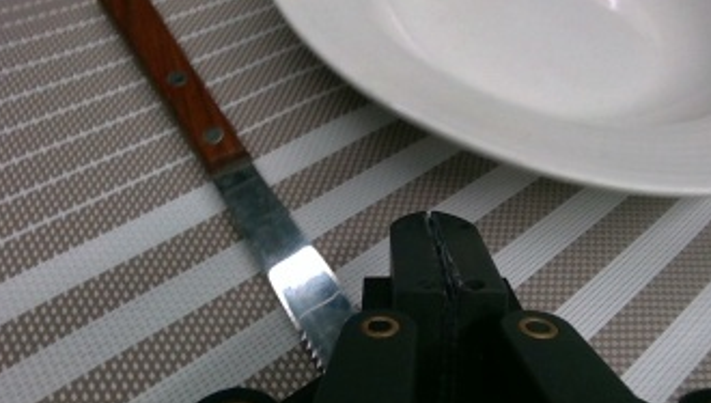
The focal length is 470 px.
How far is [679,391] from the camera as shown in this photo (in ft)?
0.372

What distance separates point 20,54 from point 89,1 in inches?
1.37

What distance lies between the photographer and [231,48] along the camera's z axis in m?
0.176

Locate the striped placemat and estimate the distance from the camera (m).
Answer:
(61, 212), 0.135 m

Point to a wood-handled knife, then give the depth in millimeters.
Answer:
[184, 87], 155 millimeters

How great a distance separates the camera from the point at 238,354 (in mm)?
115

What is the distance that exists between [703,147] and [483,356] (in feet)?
0.314

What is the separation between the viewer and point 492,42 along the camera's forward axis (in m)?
0.182

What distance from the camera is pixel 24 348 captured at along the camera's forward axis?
0.114m

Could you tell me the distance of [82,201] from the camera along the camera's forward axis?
0.137 meters

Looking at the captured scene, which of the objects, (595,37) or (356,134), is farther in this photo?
(595,37)

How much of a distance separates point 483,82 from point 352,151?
0.185 ft

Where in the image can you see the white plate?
(578, 61)

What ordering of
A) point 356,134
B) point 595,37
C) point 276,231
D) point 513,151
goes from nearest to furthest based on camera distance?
point 513,151 → point 276,231 → point 356,134 → point 595,37

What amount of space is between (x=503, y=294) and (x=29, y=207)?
13.0 centimetres

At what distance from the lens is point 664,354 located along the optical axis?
0.119 m

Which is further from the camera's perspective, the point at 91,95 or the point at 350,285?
the point at 91,95

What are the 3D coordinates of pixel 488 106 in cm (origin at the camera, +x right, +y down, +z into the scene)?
(3.7, -2.6, 12.8)

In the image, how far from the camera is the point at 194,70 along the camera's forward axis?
0.159 meters

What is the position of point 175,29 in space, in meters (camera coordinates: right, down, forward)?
(-0.066, -0.063, 0.180)
